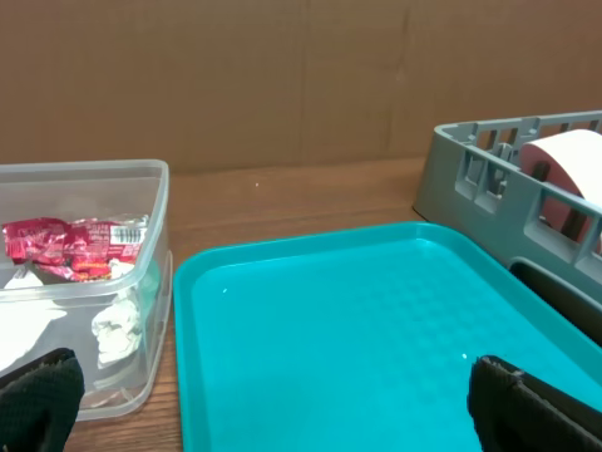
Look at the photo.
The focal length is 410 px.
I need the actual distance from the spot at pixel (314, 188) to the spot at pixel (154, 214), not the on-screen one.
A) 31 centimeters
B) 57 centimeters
A) 31 centimeters
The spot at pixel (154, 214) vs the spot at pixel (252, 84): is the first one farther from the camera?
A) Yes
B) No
B) No
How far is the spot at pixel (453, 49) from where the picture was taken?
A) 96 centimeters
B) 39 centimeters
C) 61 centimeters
C) 61 centimeters
